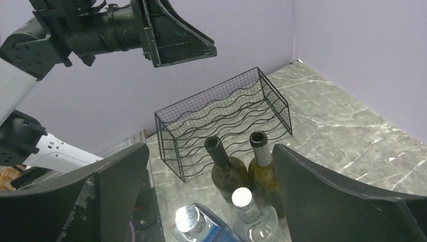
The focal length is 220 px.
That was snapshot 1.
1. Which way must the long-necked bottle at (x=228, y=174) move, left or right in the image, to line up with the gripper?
Left.
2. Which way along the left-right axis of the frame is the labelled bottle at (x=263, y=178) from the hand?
Right.
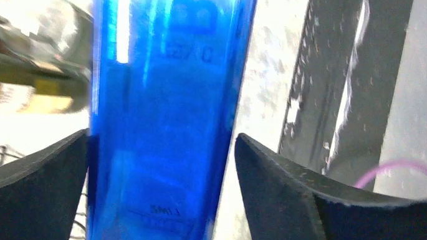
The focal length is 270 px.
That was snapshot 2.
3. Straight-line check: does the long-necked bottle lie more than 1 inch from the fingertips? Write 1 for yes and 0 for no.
1
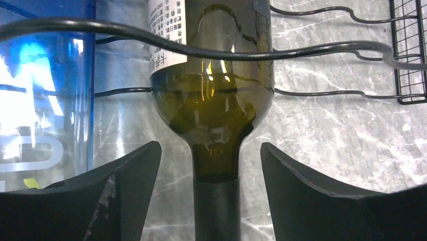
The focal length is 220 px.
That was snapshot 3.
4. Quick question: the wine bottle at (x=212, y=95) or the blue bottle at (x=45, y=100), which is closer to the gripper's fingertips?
The wine bottle.
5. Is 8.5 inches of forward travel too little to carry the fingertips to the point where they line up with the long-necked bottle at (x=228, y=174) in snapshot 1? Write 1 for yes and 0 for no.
0
